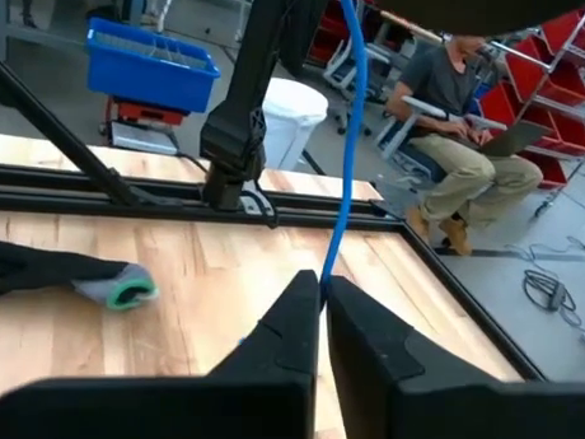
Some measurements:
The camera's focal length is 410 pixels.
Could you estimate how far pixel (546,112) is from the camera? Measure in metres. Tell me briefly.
From the lens, pixel (546,112) is about 2.941 metres away.
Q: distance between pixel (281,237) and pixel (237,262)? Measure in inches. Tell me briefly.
The distance from pixel (281,237) to pixel (237,262) is 4.2 inches.
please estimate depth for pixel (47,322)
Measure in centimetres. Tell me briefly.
Pixel (47,322) is at a depth of 38.8 centimetres.
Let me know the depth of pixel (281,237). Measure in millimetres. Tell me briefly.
The z-distance from the camera to pixel (281,237) is 643 millimetres.
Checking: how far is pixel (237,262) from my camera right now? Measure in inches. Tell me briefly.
Pixel (237,262) lies at roughly 22.0 inches from the camera.
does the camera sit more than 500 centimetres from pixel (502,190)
No.
